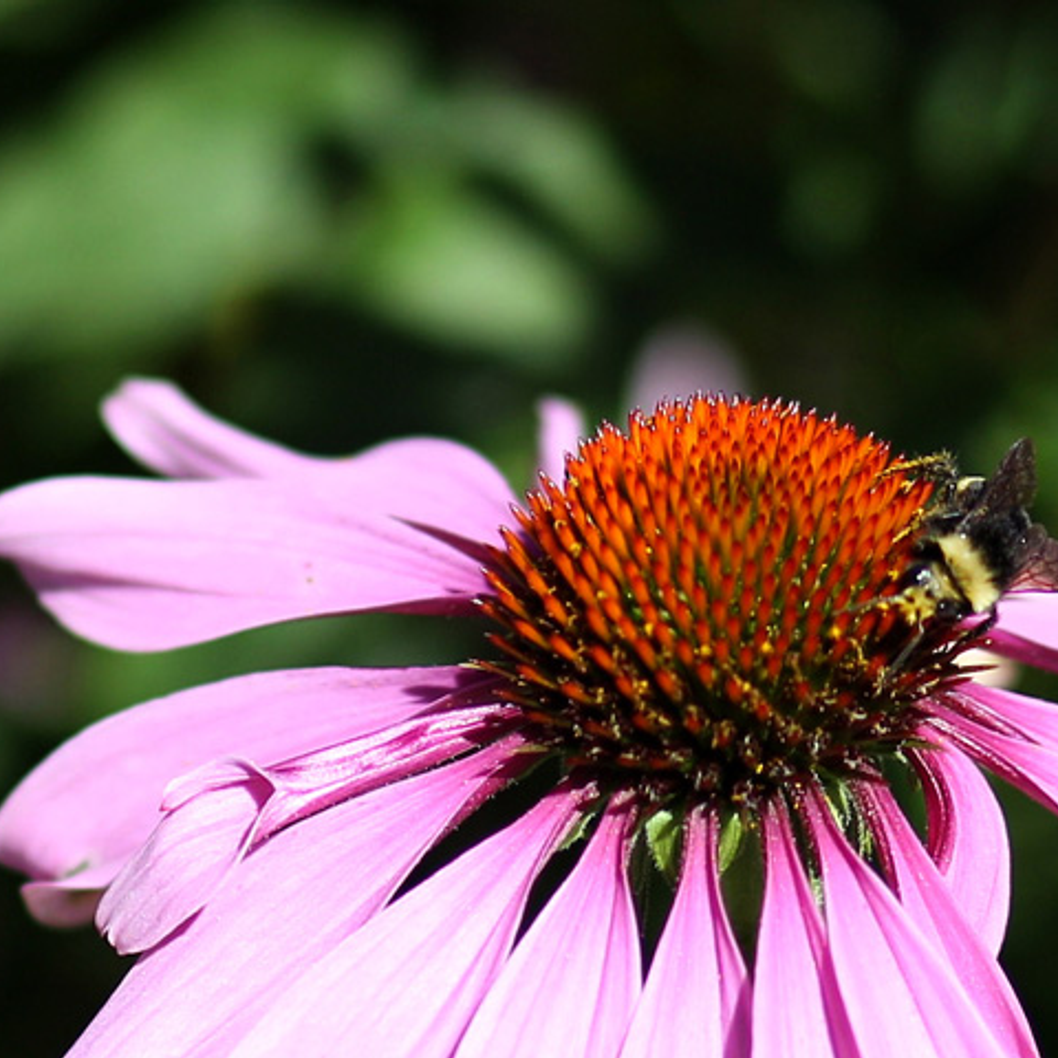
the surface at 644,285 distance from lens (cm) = 36.3
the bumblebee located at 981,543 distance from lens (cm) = 24.4
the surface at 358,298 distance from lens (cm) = 34.3
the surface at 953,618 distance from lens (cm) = 24.2
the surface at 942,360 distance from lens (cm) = 34.4
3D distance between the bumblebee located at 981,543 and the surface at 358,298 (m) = 0.121
